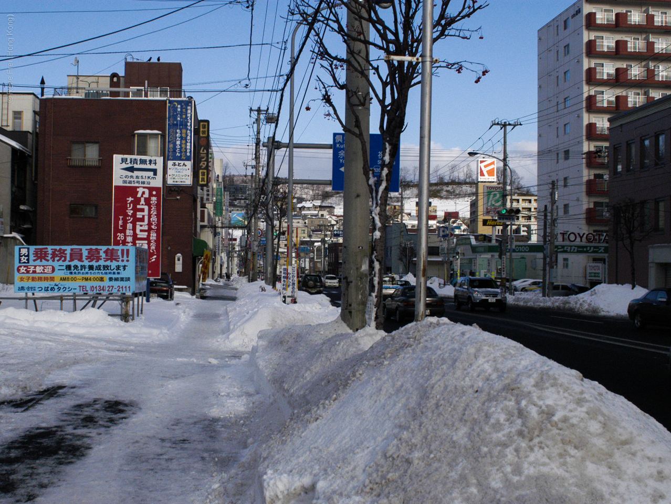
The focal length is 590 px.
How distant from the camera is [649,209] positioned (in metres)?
37.8

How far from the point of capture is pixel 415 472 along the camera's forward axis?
3514 mm

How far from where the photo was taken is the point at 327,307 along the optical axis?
24562 millimetres

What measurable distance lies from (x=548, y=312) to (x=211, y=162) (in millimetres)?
51566

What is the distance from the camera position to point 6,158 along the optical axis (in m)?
37.2

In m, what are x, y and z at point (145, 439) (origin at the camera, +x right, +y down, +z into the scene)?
(-2.04, 2.02, 6.39)

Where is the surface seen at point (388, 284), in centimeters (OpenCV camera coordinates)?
(412, 252, 4638)

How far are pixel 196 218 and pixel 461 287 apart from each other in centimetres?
2565

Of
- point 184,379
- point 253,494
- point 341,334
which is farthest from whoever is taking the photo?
point 184,379

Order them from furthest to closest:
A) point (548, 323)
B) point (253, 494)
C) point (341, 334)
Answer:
point (548, 323) → point (341, 334) → point (253, 494)

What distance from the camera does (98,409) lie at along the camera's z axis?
7.41 m

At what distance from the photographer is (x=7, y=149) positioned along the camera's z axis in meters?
37.3

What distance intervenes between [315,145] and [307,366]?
46.9 feet

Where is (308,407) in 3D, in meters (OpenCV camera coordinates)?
(-0.25, 1.46, 5.57)

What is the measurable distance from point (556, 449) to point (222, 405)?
223 inches

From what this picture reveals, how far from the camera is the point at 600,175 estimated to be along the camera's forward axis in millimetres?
56250

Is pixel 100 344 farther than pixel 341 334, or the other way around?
pixel 100 344

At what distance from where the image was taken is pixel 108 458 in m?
5.68

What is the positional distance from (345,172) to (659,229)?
33.5 meters

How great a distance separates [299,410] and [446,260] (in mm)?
64301

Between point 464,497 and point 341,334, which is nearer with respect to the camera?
point 464,497

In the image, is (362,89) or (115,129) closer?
(362,89)

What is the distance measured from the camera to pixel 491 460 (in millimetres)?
3334
